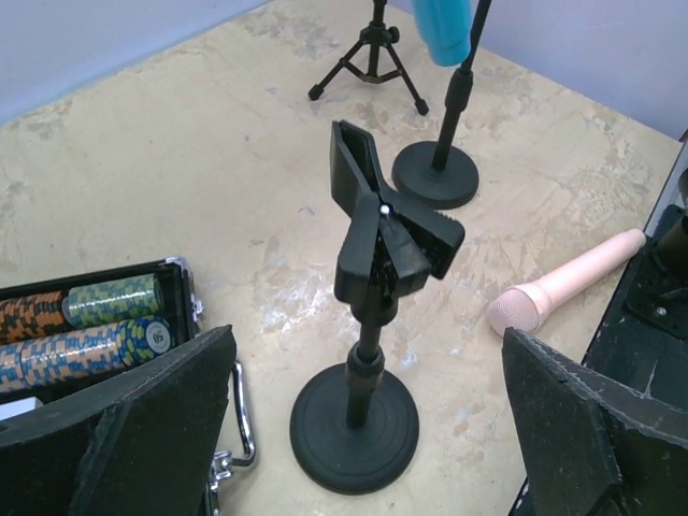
Operator: Please estimate how far the clip stand at pixel [387, 243] lies ahead of the gripper tips along its pointing axis. [cm] A rough figure will do. Number only.
Robot: 4
